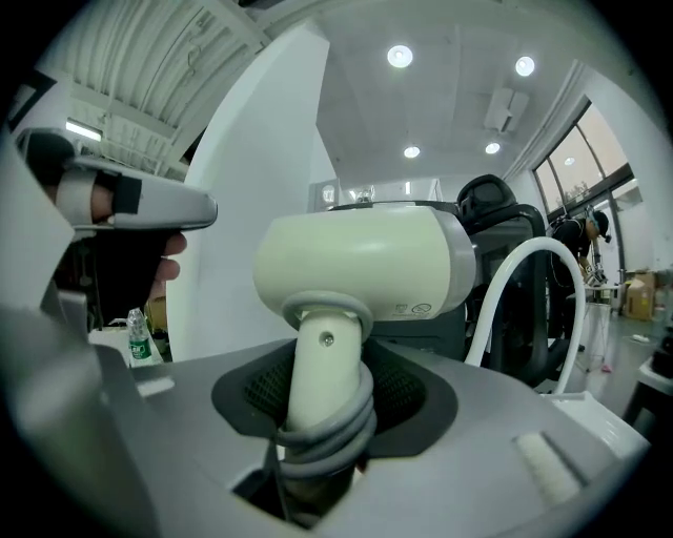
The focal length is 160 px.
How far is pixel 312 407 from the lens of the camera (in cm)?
5.9

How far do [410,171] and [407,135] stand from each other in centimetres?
144.7

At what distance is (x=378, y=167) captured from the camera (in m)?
5.027

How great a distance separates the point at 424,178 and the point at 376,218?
22.029ft

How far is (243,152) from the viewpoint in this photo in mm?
229

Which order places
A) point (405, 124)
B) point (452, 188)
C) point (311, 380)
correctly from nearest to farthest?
point (311, 380) < point (405, 124) < point (452, 188)

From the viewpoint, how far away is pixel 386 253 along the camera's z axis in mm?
72

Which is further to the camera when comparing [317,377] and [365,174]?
[365,174]

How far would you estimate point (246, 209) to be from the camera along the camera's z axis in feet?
0.831

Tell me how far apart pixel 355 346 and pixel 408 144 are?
5.781 m

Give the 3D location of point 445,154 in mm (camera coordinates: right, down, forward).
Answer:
(3482, -3503, 3901)

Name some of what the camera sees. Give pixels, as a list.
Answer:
- grey cord (335, 429)

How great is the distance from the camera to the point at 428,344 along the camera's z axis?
44.1cm

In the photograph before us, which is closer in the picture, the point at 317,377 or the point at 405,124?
the point at 317,377

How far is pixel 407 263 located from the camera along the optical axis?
7.1cm

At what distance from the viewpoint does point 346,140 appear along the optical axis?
420.3 cm

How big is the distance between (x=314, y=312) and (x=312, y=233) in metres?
0.041

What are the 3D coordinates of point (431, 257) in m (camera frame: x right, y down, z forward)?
(0.045, -0.003, 0.069)
